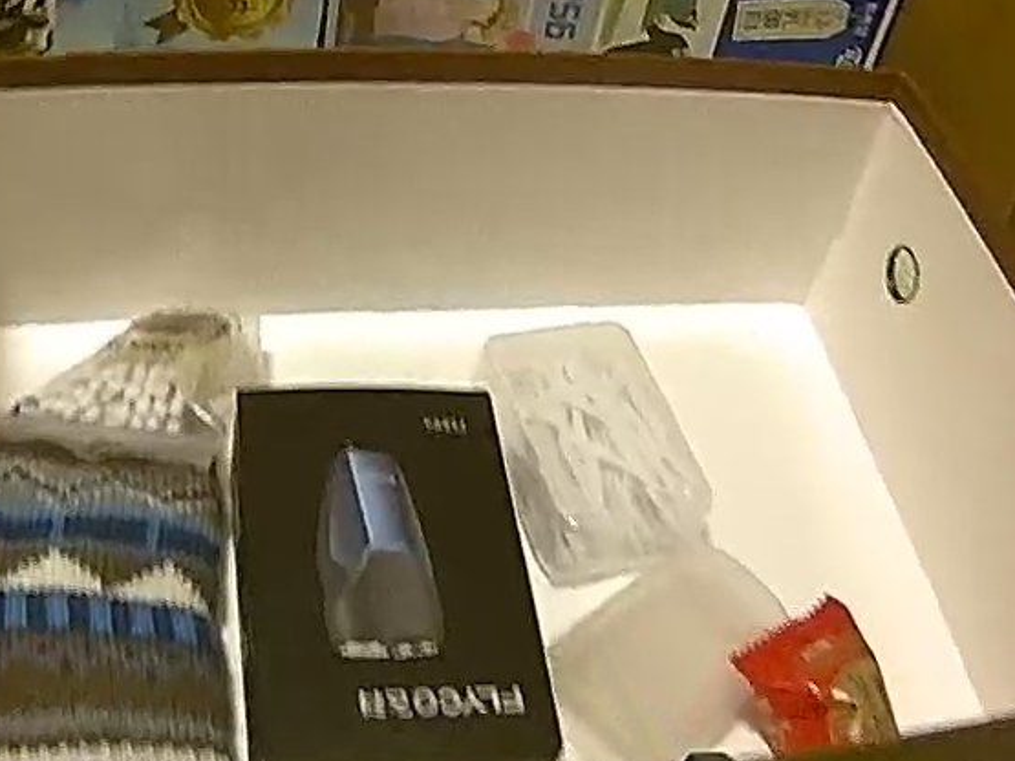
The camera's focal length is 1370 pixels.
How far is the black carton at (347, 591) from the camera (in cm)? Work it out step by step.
Actual size ~ 8.1 cm
Edges: (239, 600), (527, 578)
Size in pixels = sqrt((527 - 239)**2 + (600 - 578)**2) = 289 px
Depth = focal length * actual size / size in pixels = 1370 * 8.1 / 289 = 38.4 cm
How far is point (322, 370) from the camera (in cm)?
47.9
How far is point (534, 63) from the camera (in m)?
0.422
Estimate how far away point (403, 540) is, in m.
0.381
